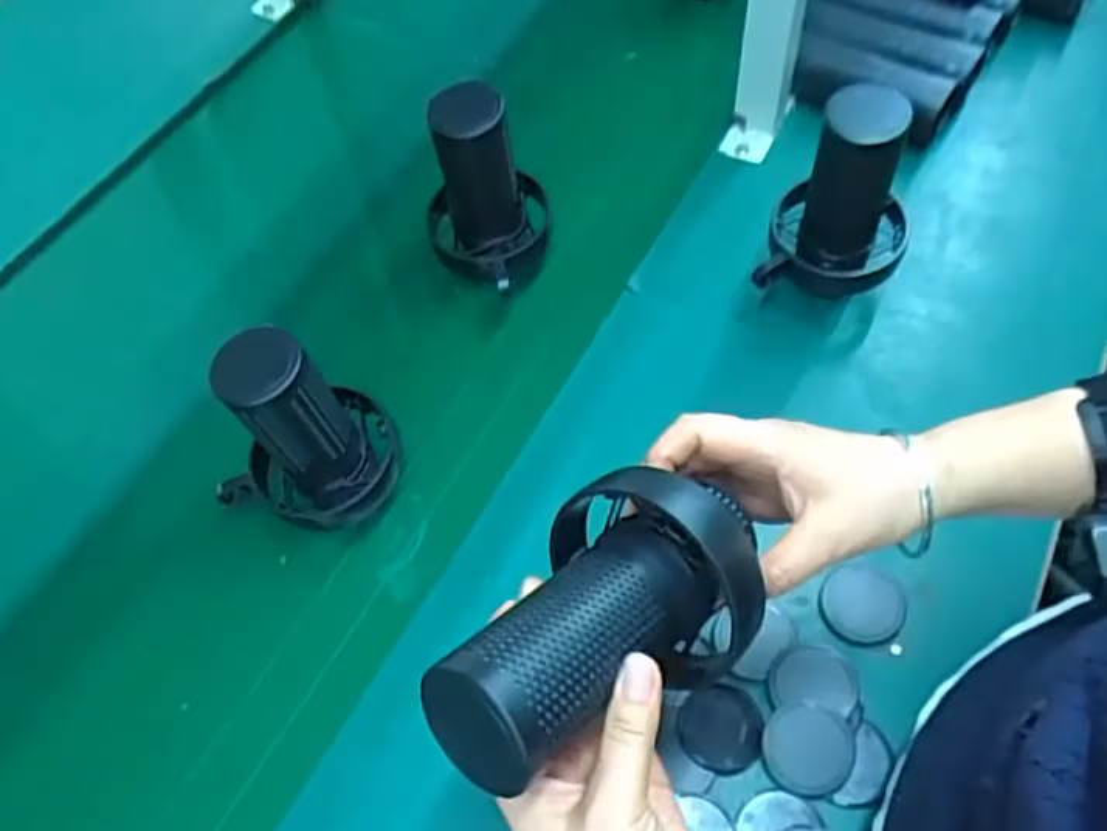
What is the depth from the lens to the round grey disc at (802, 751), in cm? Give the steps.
Edge pixels: (807, 702), (807, 798)
Actual size across the view ≈ 5.5 cm
Size in the image = 798 - 702 = 96 px
Focal length ≈ 870 px
Distance from the camera = focal length × actual size / size in the image = 870 × 5.5 / 96 = 49.8 cm
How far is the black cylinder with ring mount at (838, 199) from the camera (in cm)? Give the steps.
Edge pixels: (887, 86), (816, 296)
Actual size across the view ≈ 15.8 cm
Size in the image = √((887 - 816)² + (296 - 86)²) = 222 px
Distance from the camera = focal length × actual size / size in the image = 870 × 15.8 / 222 = 61.9 cm
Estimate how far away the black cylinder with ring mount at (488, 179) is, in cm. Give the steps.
Edge pixels: (483, 82), (483, 283)
Actual size across the view ≈ 14.9 cm
Size in the image = 283 - 82 = 201 px
Distance from the camera = focal length × actual size / size in the image = 870 × 14.9 / 201 = 64.5 cm
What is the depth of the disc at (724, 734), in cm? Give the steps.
Edge pixels: (719, 683), (719, 775)
Actual size across the view ≈ 5.5 cm
Size in the image = 775 - 683 = 92 px
Distance from the camera = focal length × actual size / size in the image = 870 × 5.5 / 92 = 52.0 cm
